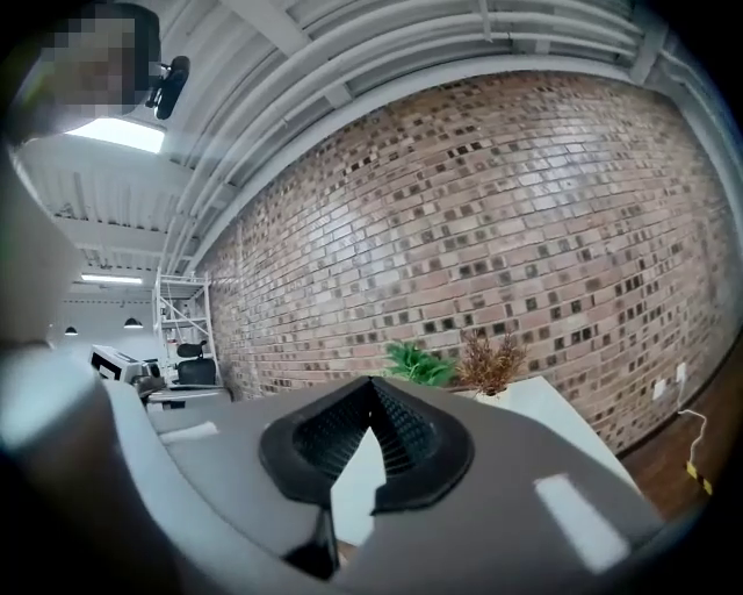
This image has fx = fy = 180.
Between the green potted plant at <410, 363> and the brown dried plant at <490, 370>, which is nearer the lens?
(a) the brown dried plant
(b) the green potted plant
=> a
